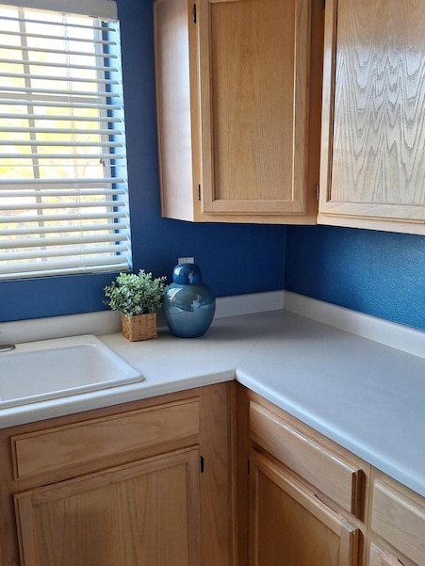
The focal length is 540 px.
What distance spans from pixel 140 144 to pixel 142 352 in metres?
0.82

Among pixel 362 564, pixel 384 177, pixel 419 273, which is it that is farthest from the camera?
pixel 419 273

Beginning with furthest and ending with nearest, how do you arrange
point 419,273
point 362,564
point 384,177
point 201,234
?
point 201,234, point 419,273, point 384,177, point 362,564

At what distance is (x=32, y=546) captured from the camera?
1512 millimetres

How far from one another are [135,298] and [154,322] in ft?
0.40

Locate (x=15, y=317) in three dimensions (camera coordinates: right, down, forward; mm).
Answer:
(-719, 129, 2003)

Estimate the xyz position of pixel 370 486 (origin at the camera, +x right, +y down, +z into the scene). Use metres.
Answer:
(0.37, 0.47, 1.23)

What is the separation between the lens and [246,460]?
175cm

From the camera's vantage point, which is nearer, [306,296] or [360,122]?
[360,122]

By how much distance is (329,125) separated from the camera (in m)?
1.69

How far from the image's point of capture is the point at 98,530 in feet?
5.25

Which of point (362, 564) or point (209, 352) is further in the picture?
point (209, 352)

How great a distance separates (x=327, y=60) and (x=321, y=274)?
871 millimetres

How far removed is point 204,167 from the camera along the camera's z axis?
6.17 feet

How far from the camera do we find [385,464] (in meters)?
1.15

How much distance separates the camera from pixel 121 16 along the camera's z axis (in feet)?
6.69

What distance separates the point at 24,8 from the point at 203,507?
179 centimetres

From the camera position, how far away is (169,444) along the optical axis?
5.47 feet

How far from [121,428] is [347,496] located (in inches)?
26.2

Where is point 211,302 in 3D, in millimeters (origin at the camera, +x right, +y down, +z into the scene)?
(-3, 76, 2037)

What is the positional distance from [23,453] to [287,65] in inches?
55.2

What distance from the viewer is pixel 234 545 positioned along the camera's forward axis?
1.84 m

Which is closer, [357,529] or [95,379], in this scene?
[357,529]
